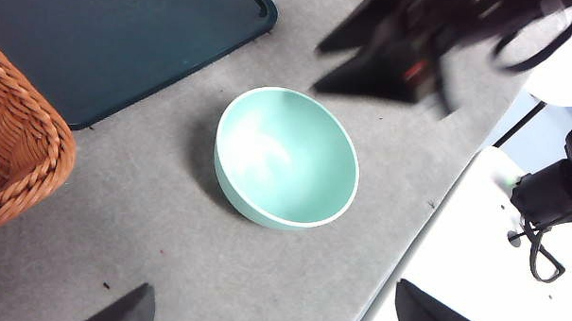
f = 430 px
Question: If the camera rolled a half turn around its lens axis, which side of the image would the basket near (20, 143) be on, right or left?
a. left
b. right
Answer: b

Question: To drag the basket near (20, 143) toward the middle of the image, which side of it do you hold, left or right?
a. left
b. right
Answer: b

